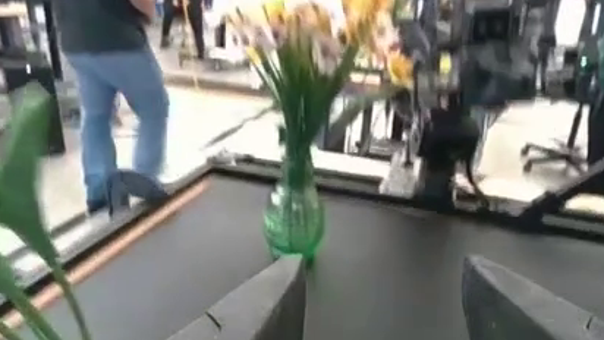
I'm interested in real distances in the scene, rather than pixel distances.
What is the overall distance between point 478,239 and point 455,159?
12.4 cm

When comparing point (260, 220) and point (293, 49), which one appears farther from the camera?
point (260, 220)

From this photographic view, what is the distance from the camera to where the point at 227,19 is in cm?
45.6

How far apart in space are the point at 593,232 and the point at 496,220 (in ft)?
0.449

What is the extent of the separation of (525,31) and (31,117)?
495 millimetres

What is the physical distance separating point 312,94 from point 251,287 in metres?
0.405

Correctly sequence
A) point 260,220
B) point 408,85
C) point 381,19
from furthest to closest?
point 260,220
point 408,85
point 381,19

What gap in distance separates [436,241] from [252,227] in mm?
253

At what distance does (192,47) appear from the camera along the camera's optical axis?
580.1 centimetres

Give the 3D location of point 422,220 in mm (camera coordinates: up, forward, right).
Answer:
(-75, 692, 180)

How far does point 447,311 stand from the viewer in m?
0.494

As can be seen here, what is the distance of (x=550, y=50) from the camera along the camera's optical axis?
516mm

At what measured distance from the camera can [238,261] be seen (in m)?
0.583

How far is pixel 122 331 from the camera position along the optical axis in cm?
46.6

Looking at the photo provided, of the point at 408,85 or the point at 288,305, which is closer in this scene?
the point at 288,305

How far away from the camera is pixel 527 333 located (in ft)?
0.236

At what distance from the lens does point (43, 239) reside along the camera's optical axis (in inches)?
8.50

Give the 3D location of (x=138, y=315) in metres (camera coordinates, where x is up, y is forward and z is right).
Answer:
(-0.148, 0.487, -0.164)

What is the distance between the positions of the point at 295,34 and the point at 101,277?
34.8 cm

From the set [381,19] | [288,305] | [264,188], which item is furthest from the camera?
[264,188]

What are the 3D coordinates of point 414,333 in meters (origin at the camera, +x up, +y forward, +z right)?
(-0.164, 0.461, 0.113)

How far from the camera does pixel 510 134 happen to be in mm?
4012

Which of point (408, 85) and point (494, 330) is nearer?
point (494, 330)
